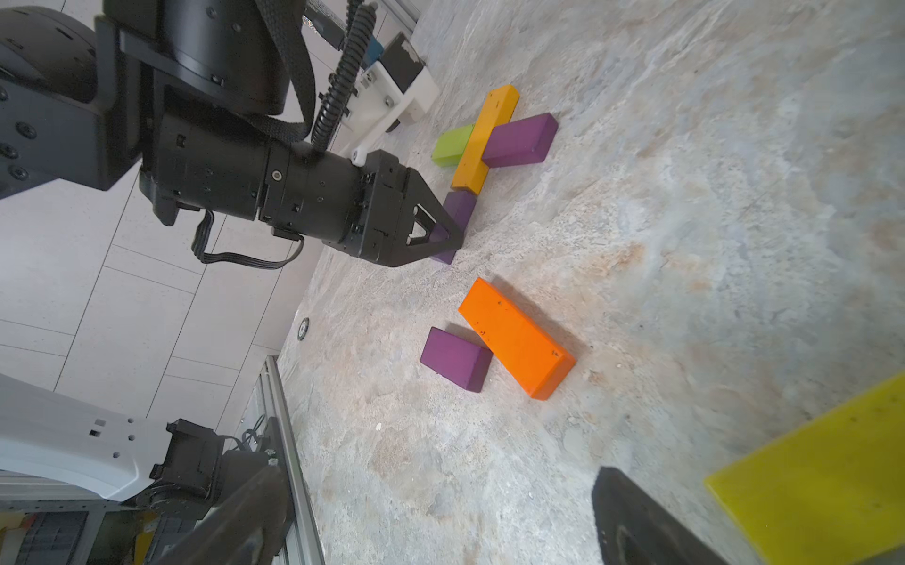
From the jaws, how far left or right is the yellow block located at x=807, y=480?
[A] left: 11.1 cm [B] right: 11.1 cm
[B] right: 11.1 cm
Estimate the camera's range to the yellow block located at x=807, y=480.
[A] 9.6 cm [B] 6.7 cm
[A] 9.6 cm
